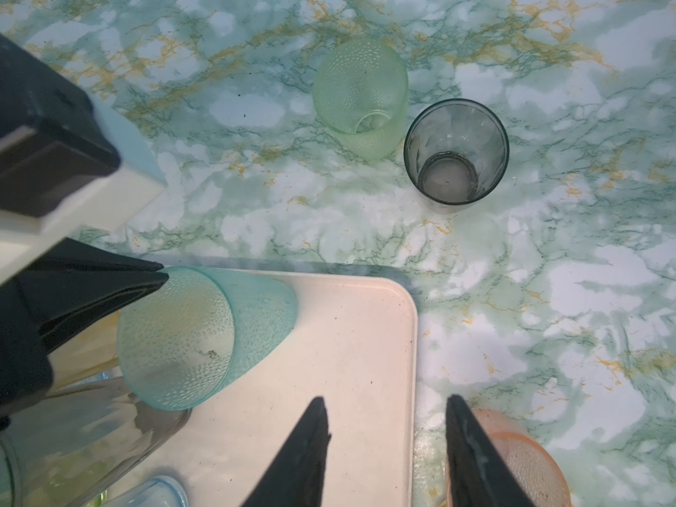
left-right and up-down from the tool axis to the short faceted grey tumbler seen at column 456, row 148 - Right 2.8 inches; up 1.2 inches.
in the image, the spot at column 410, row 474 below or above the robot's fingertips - Below.
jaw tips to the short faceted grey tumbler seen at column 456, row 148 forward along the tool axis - 9.0 inches.
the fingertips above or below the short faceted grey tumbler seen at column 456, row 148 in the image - Below.
